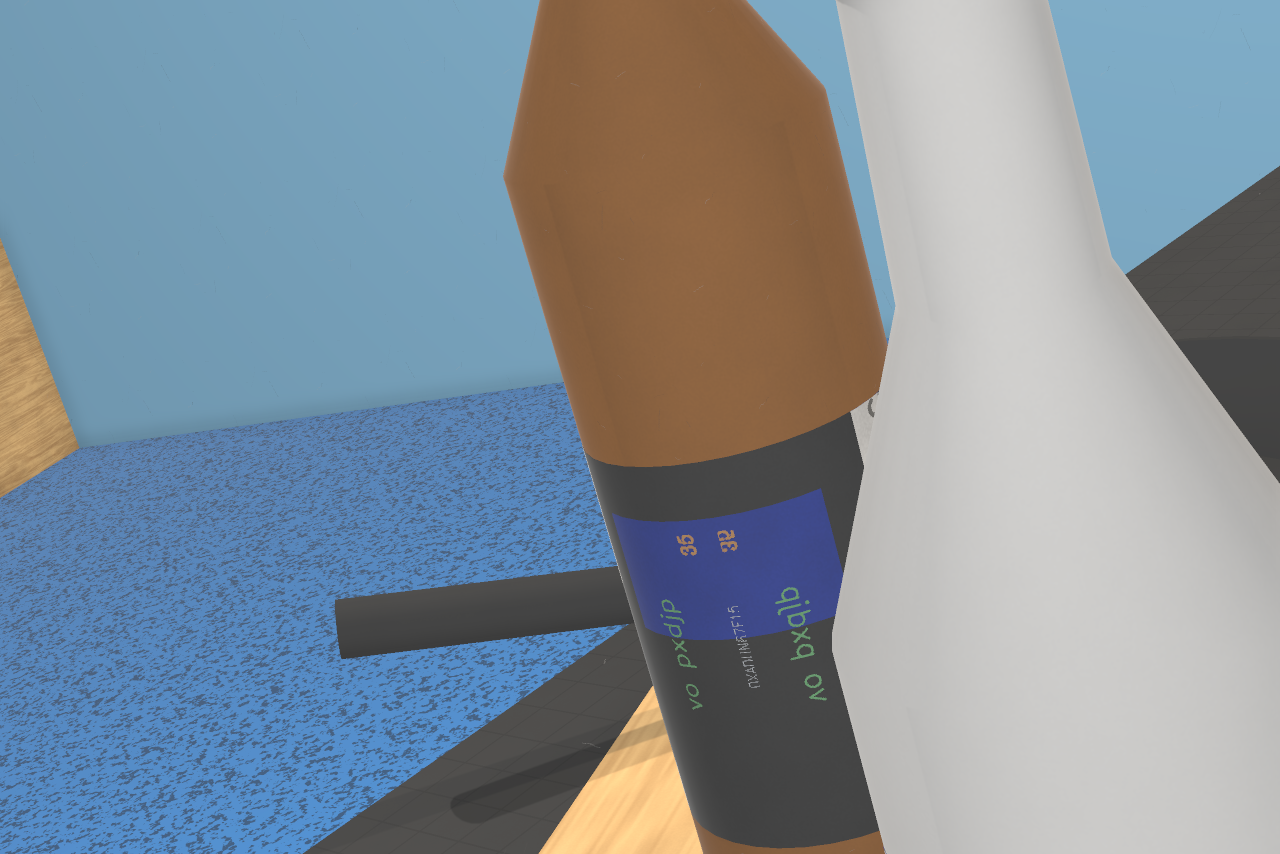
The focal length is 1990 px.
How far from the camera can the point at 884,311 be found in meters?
3.286

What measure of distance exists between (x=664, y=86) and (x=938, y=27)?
8.85 inches

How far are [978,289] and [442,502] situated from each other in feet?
9.397

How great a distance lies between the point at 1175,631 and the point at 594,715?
1.625 feet

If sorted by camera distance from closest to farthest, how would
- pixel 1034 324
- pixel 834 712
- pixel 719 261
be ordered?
pixel 1034 324, pixel 719 261, pixel 834 712

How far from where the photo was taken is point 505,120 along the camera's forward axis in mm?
3422

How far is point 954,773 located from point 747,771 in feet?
0.853

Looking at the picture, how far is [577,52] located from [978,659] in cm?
25.8

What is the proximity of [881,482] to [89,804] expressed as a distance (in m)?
2.252

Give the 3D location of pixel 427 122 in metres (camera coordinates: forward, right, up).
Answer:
(3.483, -0.371, 0.532)

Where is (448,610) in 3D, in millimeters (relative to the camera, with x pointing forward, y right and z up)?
(718, -69, -66)

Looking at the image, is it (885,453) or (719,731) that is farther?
(719,731)

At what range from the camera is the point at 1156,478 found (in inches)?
10.89

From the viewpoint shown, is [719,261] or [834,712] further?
[834,712]

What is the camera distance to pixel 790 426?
50.8 centimetres

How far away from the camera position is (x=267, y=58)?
355.9 cm

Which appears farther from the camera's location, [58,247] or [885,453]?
[58,247]

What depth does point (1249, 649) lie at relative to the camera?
0.275m

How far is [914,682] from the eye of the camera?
28.6 cm

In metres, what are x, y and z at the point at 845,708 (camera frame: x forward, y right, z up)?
(0.530, 0.055, -0.075)

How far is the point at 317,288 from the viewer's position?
371.0 centimetres

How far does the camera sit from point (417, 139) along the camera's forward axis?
3.504m

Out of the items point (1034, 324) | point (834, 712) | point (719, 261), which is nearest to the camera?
point (1034, 324)
